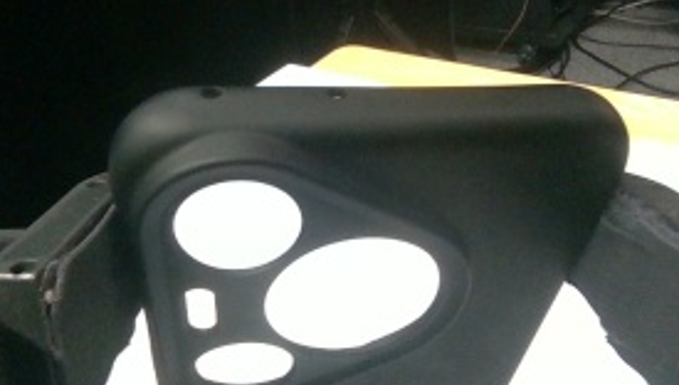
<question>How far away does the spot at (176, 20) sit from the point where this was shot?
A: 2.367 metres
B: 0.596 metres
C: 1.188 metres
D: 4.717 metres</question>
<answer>C</answer>
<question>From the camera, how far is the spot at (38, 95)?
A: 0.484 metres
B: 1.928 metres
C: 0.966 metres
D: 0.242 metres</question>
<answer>C</answer>
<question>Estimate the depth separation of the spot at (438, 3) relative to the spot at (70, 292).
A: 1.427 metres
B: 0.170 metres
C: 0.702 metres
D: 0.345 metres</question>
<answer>A</answer>
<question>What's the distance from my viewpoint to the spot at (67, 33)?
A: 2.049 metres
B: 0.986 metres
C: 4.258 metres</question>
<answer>B</answer>
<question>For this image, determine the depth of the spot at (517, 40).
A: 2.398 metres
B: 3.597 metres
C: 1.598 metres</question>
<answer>C</answer>
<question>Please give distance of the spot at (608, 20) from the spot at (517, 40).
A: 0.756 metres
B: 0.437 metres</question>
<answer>B</answer>
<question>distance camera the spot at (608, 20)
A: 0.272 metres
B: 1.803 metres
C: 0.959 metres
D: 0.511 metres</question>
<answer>B</answer>
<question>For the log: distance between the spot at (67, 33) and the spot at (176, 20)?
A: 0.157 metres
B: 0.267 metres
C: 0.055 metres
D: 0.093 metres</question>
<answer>B</answer>
